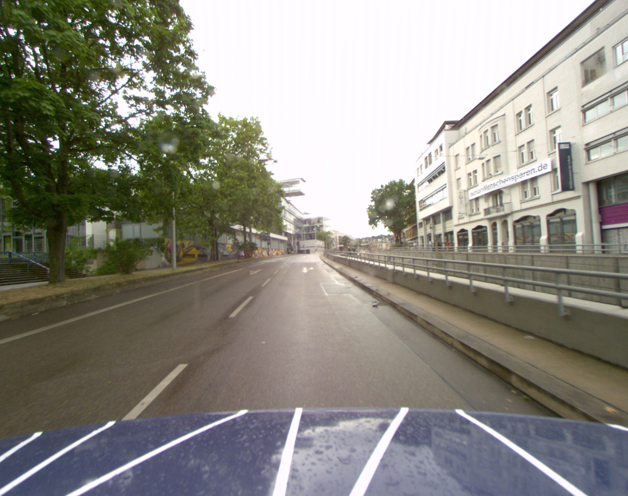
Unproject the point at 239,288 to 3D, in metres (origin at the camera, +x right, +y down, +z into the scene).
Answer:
(-3.32, 1.78, 13.55)

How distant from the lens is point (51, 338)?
6368 millimetres

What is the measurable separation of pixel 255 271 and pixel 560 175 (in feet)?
84.7

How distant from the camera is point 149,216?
21.2 meters

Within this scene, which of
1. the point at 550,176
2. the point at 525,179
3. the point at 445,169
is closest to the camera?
the point at 550,176

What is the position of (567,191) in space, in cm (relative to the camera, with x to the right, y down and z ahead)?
(2046, -458, 2639)

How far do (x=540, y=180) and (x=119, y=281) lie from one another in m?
35.0

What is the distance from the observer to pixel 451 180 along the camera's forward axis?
153 ft

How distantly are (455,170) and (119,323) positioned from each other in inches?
1856

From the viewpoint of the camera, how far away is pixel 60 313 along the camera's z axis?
8923mm

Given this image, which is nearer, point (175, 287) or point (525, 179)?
point (175, 287)

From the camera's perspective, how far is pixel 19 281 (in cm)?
1938

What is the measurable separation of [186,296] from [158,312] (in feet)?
9.43

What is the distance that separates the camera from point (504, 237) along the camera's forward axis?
35.7 metres

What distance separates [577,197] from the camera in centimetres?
2628

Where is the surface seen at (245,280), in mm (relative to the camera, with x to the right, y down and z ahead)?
(-3760, 1775, 16715)

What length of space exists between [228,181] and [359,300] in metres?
17.6

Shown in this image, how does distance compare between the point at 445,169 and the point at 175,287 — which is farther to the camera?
the point at 445,169

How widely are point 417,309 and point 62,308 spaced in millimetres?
10482

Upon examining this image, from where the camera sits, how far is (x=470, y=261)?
21.3m

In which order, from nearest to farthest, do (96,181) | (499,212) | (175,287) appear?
(175,287) < (96,181) < (499,212)

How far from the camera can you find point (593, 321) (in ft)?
12.0

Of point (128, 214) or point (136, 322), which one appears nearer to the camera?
point (136, 322)
